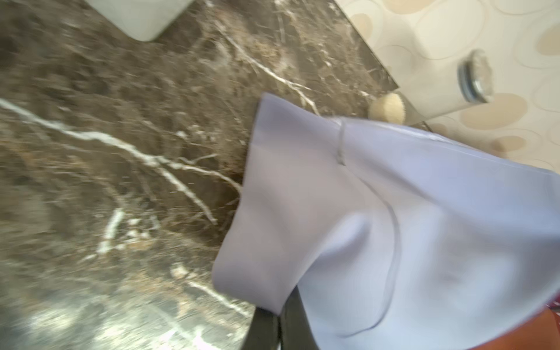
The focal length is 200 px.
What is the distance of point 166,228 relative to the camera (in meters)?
0.201

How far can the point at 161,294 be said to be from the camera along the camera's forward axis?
19.4cm

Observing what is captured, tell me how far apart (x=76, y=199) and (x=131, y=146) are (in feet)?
0.196

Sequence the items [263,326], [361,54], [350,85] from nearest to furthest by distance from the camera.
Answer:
[263,326], [350,85], [361,54]

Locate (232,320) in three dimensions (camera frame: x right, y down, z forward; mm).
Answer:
(-52, 156, 223)

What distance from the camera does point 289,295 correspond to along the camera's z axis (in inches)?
3.07

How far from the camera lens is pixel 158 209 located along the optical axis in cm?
19.9

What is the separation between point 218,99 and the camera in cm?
24.0

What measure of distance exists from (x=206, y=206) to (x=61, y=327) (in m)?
0.142

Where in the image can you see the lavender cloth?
(394, 227)

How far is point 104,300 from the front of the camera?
0.569ft

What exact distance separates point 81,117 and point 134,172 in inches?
2.45

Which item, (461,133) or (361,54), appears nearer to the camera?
(361,54)

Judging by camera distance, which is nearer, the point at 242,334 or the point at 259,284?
the point at 259,284

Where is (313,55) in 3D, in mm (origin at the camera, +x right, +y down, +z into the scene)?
(60, -184, 324)

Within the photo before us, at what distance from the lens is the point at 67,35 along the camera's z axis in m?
0.178

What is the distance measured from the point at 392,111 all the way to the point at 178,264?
39.4 cm

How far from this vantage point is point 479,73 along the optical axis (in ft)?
0.815
